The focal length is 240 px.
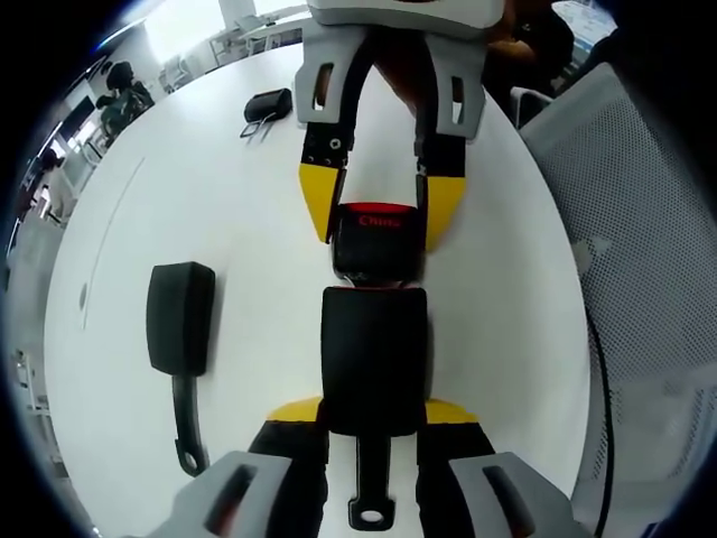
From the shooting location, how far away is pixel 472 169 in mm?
168

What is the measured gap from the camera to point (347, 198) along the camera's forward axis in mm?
158

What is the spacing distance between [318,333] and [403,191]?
0.113 meters

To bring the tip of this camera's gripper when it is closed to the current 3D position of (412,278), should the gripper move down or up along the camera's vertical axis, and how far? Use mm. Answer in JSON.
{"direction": "up", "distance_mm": 63}

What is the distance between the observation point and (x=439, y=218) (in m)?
0.123

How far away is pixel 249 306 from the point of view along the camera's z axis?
136 mm

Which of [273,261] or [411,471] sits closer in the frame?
[411,471]

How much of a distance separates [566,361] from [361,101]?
30.5 cm

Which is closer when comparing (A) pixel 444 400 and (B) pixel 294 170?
(A) pixel 444 400

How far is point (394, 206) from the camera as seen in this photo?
0.418 feet

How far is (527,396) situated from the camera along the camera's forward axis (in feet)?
0.388

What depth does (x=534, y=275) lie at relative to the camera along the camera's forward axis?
142 millimetres

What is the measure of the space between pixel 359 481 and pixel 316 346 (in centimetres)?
8.2

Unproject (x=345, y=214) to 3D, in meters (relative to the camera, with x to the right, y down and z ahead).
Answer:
(-0.013, -0.040, 0.127)

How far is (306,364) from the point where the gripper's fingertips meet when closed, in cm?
4.3

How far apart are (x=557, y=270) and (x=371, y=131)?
19.6 cm

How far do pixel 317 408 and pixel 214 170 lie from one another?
0.733 ft

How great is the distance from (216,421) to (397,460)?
0.117 m

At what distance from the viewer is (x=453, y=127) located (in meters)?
0.094

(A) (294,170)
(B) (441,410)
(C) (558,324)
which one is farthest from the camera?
(A) (294,170)

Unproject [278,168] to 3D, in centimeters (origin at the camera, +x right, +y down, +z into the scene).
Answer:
(-7.5, -9.8, 16.8)

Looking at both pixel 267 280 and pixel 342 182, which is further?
pixel 267 280

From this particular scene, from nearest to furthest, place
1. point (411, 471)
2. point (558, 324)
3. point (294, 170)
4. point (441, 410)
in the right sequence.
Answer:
point (441, 410) → point (411, 471) → point (558, 324) → point (294, 170)

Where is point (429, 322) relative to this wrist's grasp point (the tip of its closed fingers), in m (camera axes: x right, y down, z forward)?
(0.031, -0.038, 0.018)

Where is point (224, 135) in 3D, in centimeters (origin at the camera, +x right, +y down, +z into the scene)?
(-16.4, -17.2, 19.1)

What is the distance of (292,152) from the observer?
174mm

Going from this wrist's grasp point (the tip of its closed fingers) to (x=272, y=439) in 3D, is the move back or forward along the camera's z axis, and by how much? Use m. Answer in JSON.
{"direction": "back", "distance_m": 0.051}
